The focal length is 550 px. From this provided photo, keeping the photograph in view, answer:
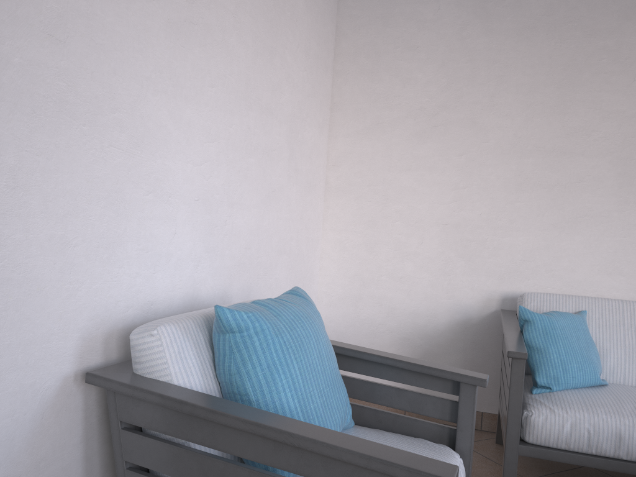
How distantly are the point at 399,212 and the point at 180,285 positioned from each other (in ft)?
5.27

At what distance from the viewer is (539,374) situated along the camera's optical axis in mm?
2235

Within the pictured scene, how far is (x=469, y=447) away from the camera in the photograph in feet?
5.37

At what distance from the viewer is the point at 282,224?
2.49 m

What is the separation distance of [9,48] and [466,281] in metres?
2.39

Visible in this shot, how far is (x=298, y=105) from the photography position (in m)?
2.59

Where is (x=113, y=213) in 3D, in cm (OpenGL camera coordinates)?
(-50, 6, -135)

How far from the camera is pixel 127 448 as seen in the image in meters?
1.20

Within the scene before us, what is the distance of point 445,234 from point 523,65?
3.12ft

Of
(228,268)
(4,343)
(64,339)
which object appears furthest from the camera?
(228,268)

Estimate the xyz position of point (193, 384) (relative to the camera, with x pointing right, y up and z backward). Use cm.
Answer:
(-29, -33, -126)

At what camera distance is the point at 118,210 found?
1.36 meters

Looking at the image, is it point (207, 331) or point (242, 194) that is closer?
point (207, 331)

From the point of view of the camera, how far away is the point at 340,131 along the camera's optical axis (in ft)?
10.1

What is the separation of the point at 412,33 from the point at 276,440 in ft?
8.24

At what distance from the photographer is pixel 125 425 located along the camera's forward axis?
1.22m

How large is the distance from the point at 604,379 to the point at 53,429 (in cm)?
214

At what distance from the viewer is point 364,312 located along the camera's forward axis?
10.0ft

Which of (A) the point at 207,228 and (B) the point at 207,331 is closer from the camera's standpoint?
(B) the point at 207,331

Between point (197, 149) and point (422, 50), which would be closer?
point (197, 149)

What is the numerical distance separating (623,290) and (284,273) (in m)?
1.66

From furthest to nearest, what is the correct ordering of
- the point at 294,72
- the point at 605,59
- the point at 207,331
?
1. the point at 605,59
2. the point at 294,72
3. the point at 207,331

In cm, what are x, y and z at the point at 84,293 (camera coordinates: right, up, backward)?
(-54, -13, -127)
